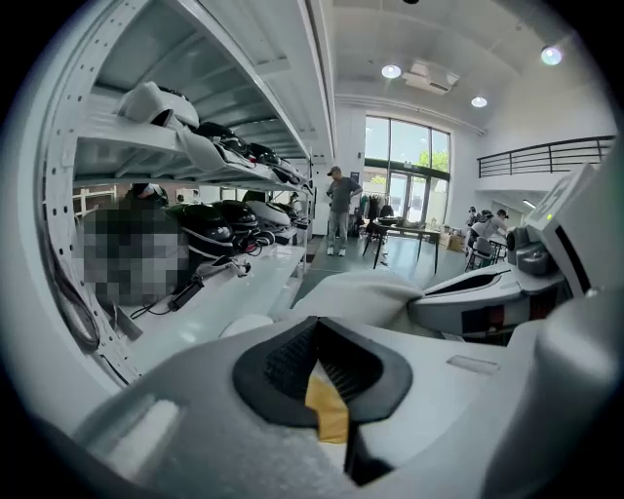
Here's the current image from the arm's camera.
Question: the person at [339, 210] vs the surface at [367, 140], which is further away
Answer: The surface at [367, 140]

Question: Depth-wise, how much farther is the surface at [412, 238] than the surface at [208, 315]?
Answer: Roughly 13.1 feet

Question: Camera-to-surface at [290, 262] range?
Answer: Roughly 5.2 feet

